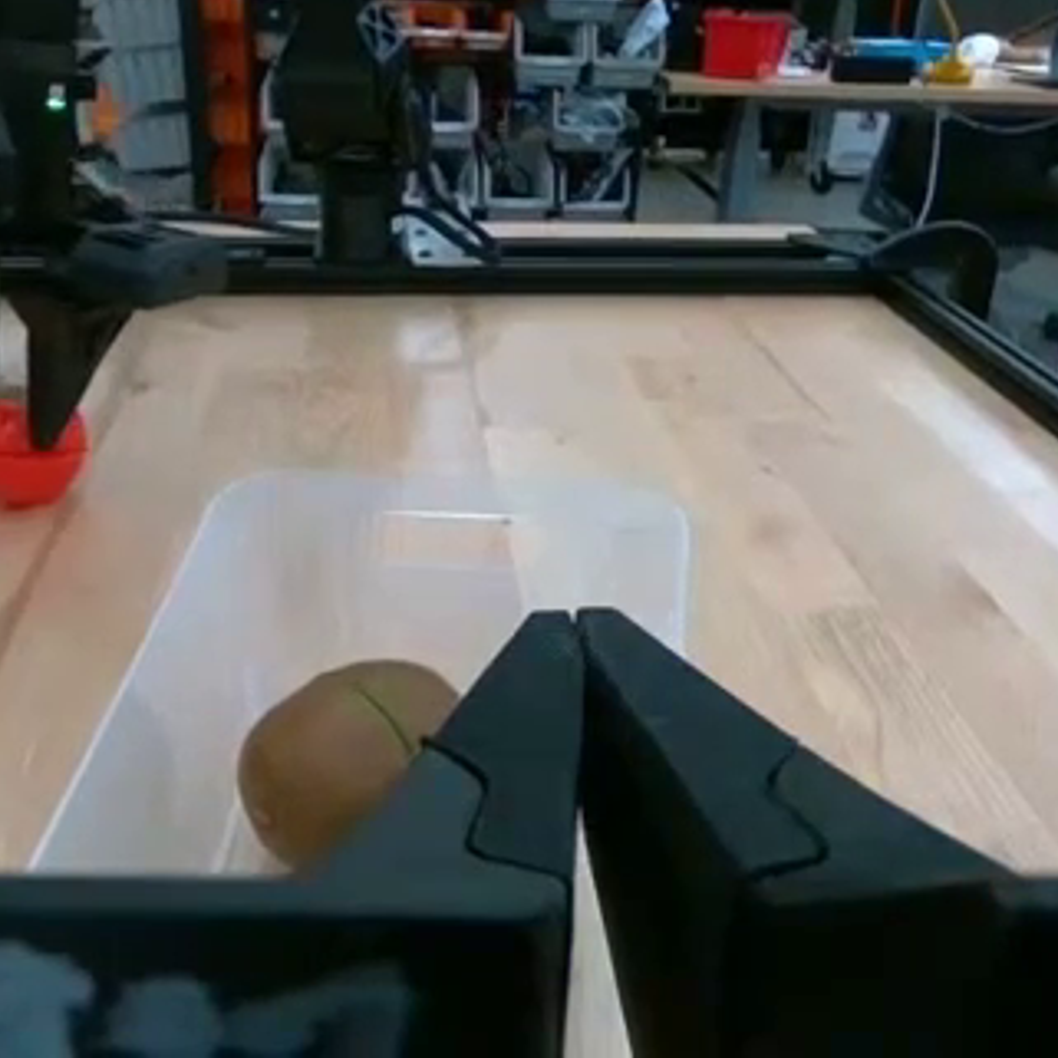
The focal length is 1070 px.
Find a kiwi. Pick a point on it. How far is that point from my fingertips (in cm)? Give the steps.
Where the fingertips would meet: pixel (570, 649), depth ≈ 10.9 cm
Kiwi: pixel (344, 753), depth ≈ 27.5 cm
Forward = object depth - fingertip depth = 27.5 - 10.9 = 16.6 cm
Right of the fingertips ≈ -4.2 cm
Down from the fingertips ≈ 5.5 cm
Straight-line distance = √(forward² + right² + down²) = √(16.6² + (-4.2)² + 5.5²) = 18.0 cm
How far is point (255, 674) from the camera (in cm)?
36.8
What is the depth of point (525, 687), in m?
0.084
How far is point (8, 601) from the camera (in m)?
0.401
